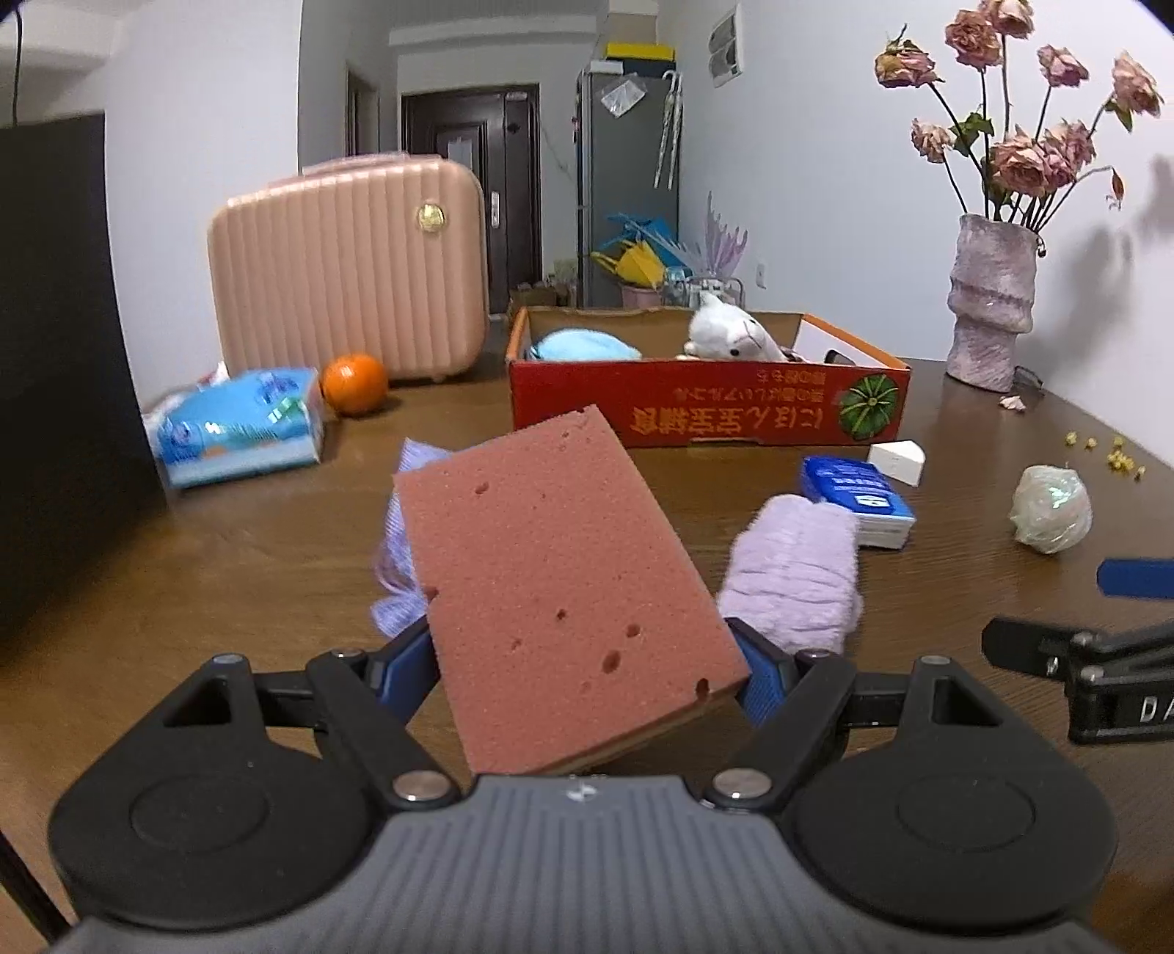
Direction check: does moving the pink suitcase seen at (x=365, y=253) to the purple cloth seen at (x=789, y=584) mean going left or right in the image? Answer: Right
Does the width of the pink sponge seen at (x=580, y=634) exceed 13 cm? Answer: Nope
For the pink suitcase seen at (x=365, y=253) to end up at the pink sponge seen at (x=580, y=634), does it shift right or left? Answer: Right
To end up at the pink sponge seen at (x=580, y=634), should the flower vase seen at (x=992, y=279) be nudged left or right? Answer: Left
